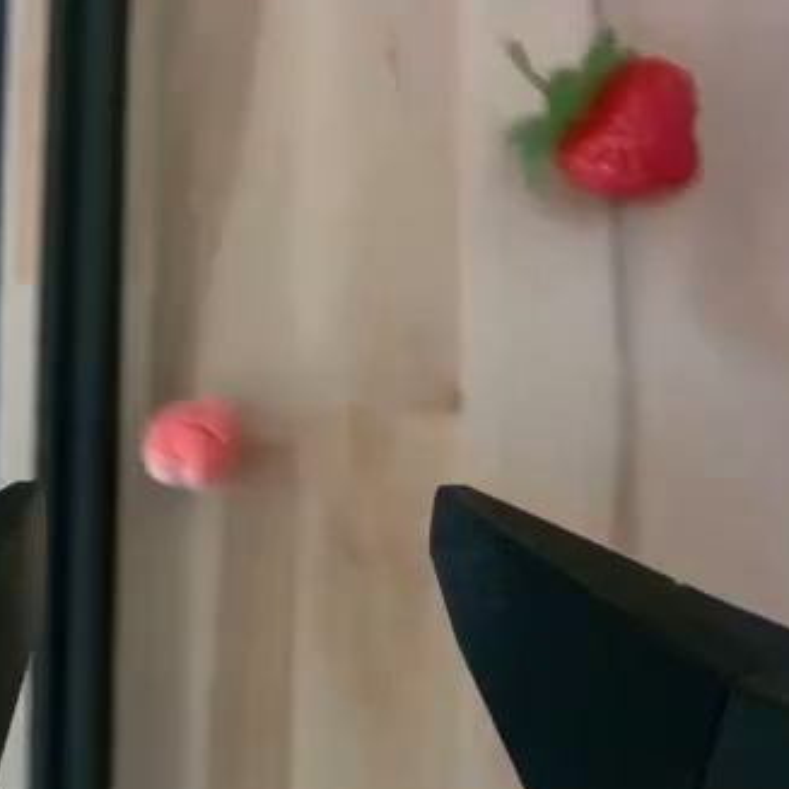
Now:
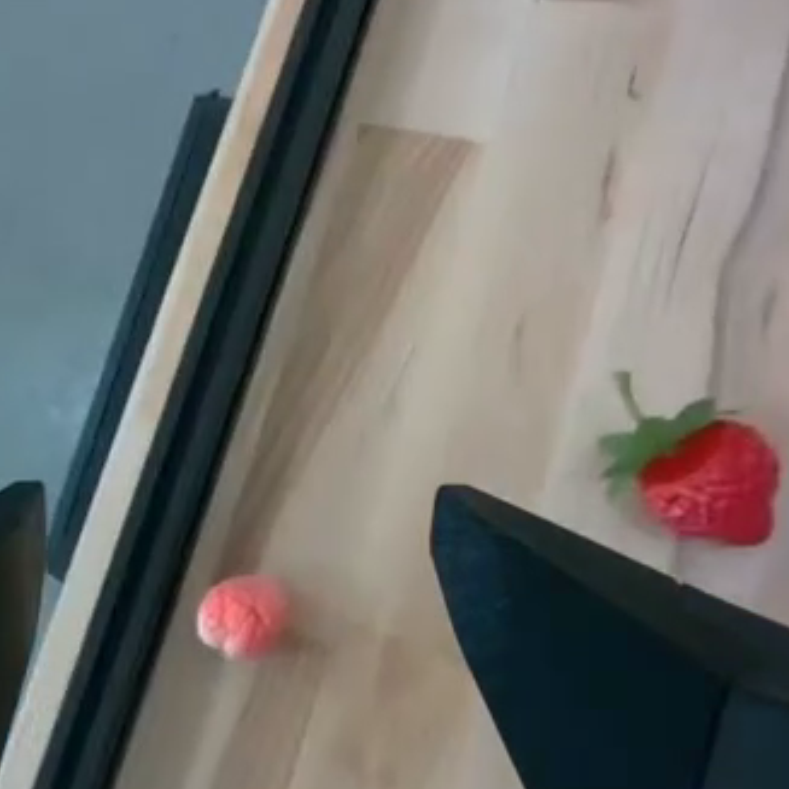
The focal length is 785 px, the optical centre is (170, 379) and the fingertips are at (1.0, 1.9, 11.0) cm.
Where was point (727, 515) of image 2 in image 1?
[655, 156]
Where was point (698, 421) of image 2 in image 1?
[603, 67]
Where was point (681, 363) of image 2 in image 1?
[565, 24]
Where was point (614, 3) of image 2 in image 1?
out of view
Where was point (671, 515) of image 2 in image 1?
[601, 176]
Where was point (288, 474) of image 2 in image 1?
[197, 284]
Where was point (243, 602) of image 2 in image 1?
[190, 423]
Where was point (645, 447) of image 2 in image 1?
[556, 119]
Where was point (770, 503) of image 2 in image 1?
[694, 131]
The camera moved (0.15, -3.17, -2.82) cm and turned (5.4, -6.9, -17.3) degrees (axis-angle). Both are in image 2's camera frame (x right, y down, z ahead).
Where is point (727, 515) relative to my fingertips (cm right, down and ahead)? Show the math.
Same point in image 1: (655, 156)
Lens distortion: small
Corrected for the turn = (655, 156) rotated by (-5.4, 6.9, 17.3) degrees = (826, 396)
Parallax in y = 396 - 515 = -119 px
Pixels from centre = 396 - 379 = 17 px
Depth = (focal length · move down - pixels from centre · move ahead) / parallax = (785 · (-3.17) - 17 · (-2.82)) / (-119) = (-2488.45 - (-47.94)) / (-119) = -2440.51 / (-119) = 20.5 cm
Right of the camera ≈ 14.7 cm
Down from the camera ≈ 3.6 cm
From the fingertips = (right, down, depth) - fingertips = (14.7, 3.6, 20.5) - (1.0, 1.9, 11.0) = (13.7, 1.7, 9.5) cm
Between the fingers? no
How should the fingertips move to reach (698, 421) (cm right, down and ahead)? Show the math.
Same point in image 1: (603, 67)
Lens distortion: small
Corrected for the turn = (603, 67) rotated by (-5.4, 6.9, 17.3) degrees = (790, 290)
Parallax in y = 290 - 421 = -131 px
Pixels from centre = 290 - 379 = -89 px
Depth = (focal length · move down - pixels from centre · move ahead) / parallax = (785 · (-3.17) - (-89) · (-2.82)) / (-131) = (-2488.45 - 250.98) / (-131) = -2739.43 / (-131) = 20.9 cm
Right of the camera = (x - centre x) · depth / focal length = (698 - 170) · 20.9 / 785 = 14.1 cm
Down from the camera = (y - centre y) · depth / focal length = (421 - 379) · 20.9 / 785 = 1.1 cm
From the fingertips = (right, down, depth) - fingertips = (14.1, 1.1, 20.9) - (1.0, 1.9, 11.0) = (13.1, -0.8, 9.9) cm
Between the fingers? no
